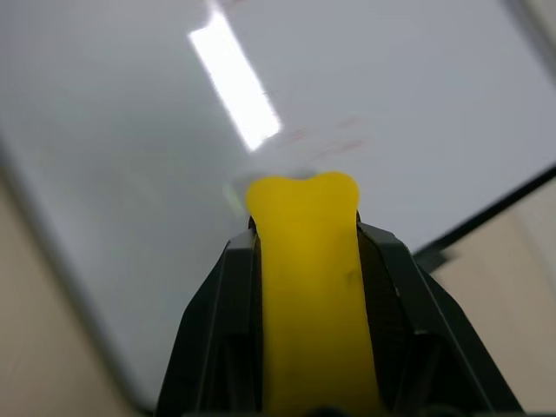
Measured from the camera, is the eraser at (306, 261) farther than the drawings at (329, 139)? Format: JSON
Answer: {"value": false}
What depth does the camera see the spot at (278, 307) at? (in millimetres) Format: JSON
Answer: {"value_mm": 79}
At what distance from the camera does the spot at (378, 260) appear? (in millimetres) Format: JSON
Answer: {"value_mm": 74}
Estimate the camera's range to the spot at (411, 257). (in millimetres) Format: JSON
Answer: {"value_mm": 73}
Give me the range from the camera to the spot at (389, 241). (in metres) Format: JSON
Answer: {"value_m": 0.079}
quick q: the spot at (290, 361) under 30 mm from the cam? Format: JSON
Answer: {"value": false}
